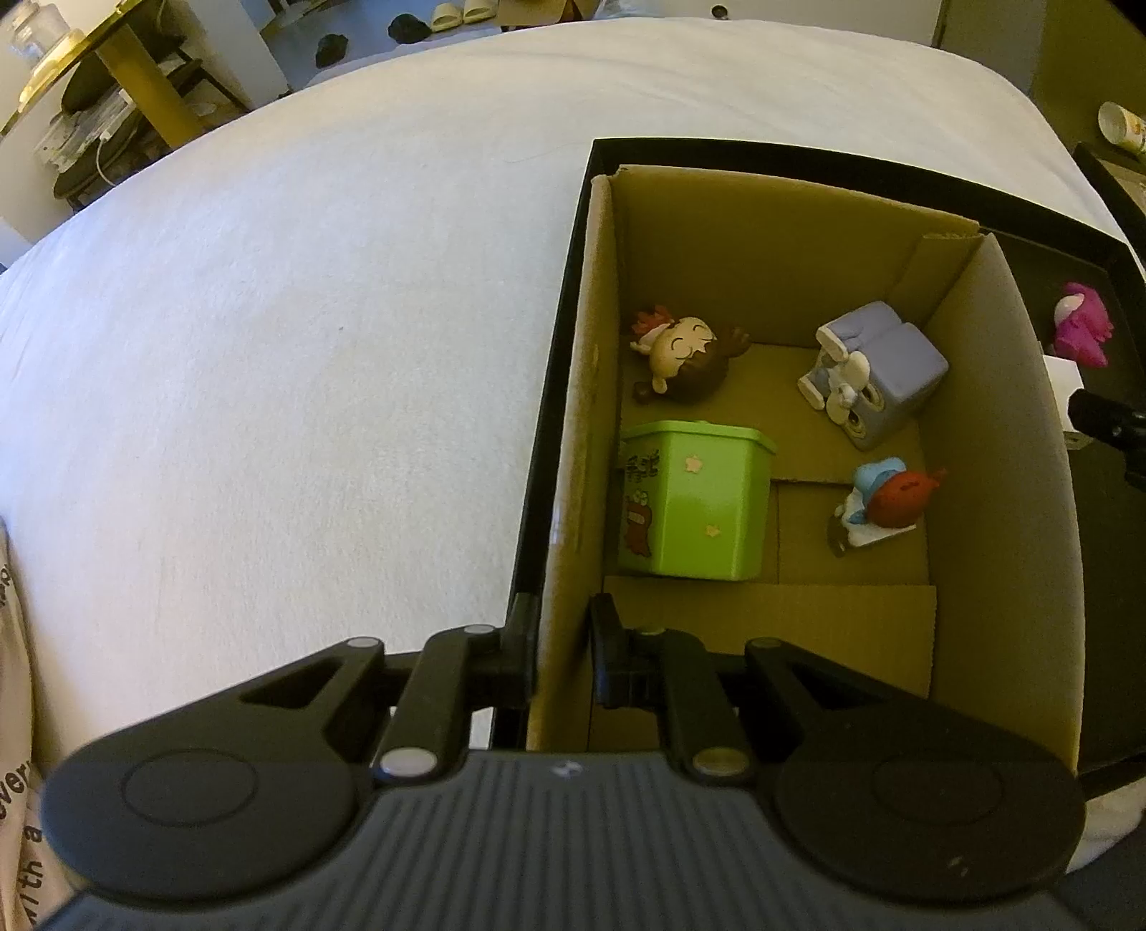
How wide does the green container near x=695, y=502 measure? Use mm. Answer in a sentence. The green container near x=695, y=502 has a width of 50 mm.
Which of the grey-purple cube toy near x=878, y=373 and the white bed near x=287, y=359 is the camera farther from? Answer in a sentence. Between the grey-purple cube toy near x=878, y=373 and the white bed near x=287, y=359, the one lying at greater depth is the white bed.
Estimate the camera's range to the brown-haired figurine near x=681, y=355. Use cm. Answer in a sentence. In camera coordinates, the brown-haired figurine near x=681, y=355 has a depth of 20.0 cm.
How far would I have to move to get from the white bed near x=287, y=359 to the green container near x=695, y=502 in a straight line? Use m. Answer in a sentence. In the real scene, the white bed near x=287, y=359 and the green container near x=695, y=502 are separated by 0.255 m, point to point.
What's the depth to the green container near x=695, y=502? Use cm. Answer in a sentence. The green container near x=695, y=502 appears at a camera distance of 16.3 cm.
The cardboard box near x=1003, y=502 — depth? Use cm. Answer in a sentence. Looking through the camera, the cardboard box near x=1003, y=502 is about 14.0 cm away.
